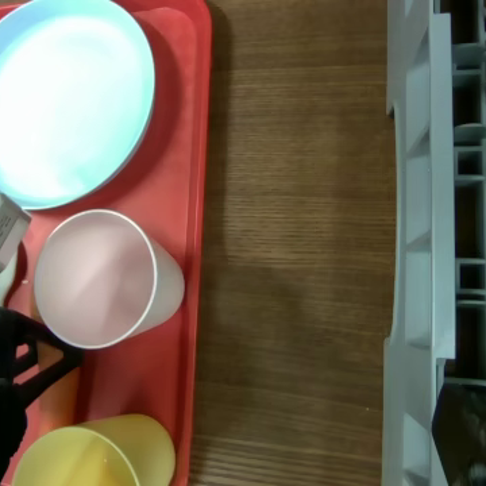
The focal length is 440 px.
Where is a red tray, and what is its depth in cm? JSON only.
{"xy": [137, 373], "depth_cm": 31.3}
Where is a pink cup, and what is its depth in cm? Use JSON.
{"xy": [110, 276], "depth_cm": 31.0}
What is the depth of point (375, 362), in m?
0.280
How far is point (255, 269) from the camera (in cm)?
30.8
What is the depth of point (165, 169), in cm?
33.4
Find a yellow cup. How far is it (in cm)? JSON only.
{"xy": [124, 454], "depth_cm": 21.8}
